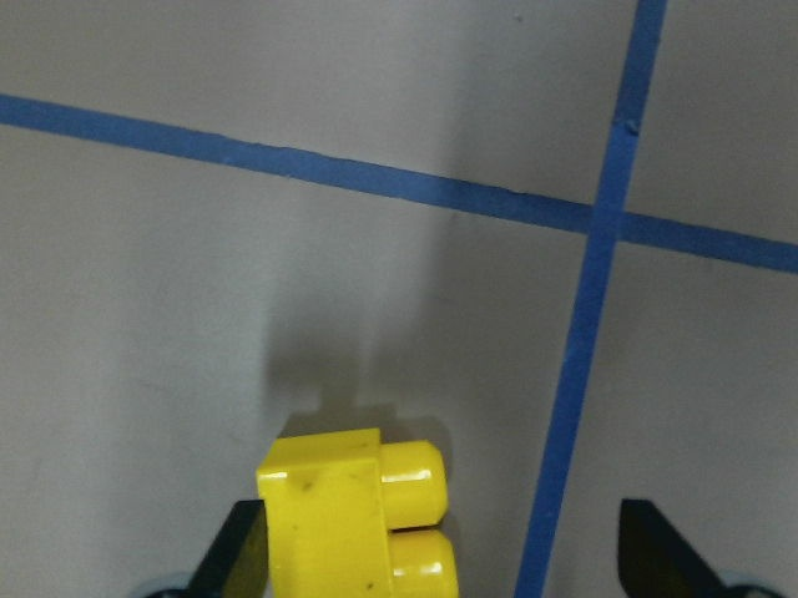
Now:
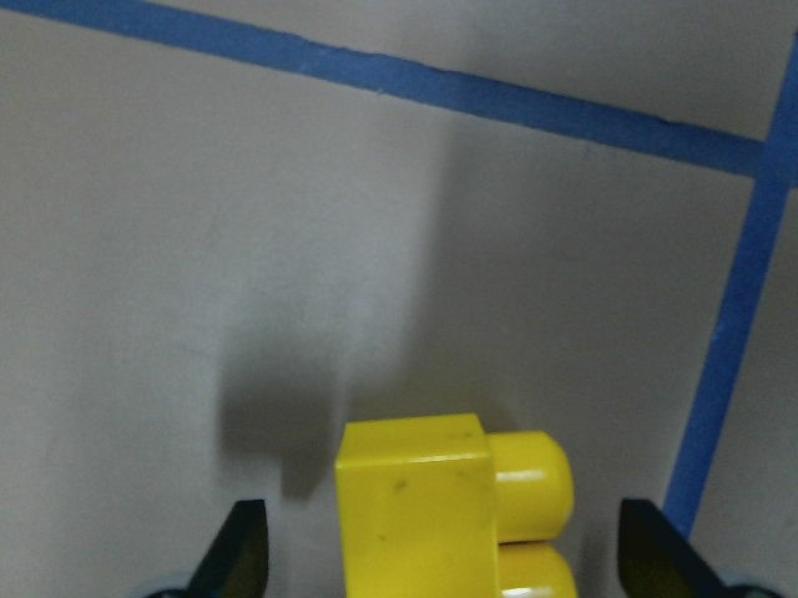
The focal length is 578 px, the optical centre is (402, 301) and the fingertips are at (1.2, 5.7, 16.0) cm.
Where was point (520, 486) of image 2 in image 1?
[405, 484]
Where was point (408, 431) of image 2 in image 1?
[319, 444]
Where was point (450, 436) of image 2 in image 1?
[350, 446]
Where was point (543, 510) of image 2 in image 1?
[423, 501]
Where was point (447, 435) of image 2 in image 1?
[347, 446]
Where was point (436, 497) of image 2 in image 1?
[336, 494]
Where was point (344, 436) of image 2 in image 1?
[270, 450]
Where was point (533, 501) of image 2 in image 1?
[415, 495]
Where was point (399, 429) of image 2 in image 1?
[313, 442]
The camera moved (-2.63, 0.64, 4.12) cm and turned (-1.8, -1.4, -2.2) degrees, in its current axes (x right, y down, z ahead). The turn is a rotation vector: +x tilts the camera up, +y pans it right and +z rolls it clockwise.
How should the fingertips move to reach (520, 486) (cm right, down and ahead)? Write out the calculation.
Same point in image 1: (405, 484)
Lens distortion: small
Without the rotation = (405, 484) rotated by (1.8, 1.4, 2.2) degrees = (412, 465)
Shift in x = 412 - 520 = -108 px
Pixels from centre = 412 - 402 = 10 px
Depth = (focal length * move right - pixels from centre * move ahead) / shift = (578 * (-2.63) - 10 * 4.12) / (-108) = (-1520.14 - 41.2) / (-108) = -1561.34 / (-108) = 14.5 cm
Right of the camera = (x - centre x) * depth / focal length = (520 - 402) * 14.5 / 578 = 3.0 cm
Down from the camera = (y - centre y) * depth / focal length = (486 - 301) * 14.5 / 578 = 4.6 cm
Offset = (right, down, depth) - fingertips = (3.0, 4.6, 14.5) - (1.2, 5.7, 16.0) = (1.8, -1.1, -1.5) cm
Would the fingertips close on that exact spot? maybe
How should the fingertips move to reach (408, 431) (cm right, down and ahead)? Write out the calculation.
Same point in image 1: (319, 444)
Lens distortion: small
Without the rotation = (319, 444) rotated by (1.8, 1.4, 2.2) degrees = (329, 421)
Shift in x = 329 - 408 = -79 px
Pixels from centre = 329 - 402 = -73 px
Depth = (focal length * move right - pixels from centre * move ahead) / shift = (578 * (-2.63) - (-73) * 4.12) / (-79) = (-1520.14 - (-300.76)) / (-79) = -1219.38 / (-79) = 15.4 cm
Right of the camera = (x - centre x) * depth / focal length = (408 - 402) * 15.4 / 578 = 0.2 cm
Down from the camera = (y - centre y) * depth / focal length = (431 - 301) * 15.4 / 578 = 3.5 cm
Offset = (right, down, depth) - fingertips = (0.2, 3.5, 15.4) - (1.2, 5.7, 16.0) = (-1.0, -2.2, -0.6) cm
Would the fingertips close on that exact spot? no
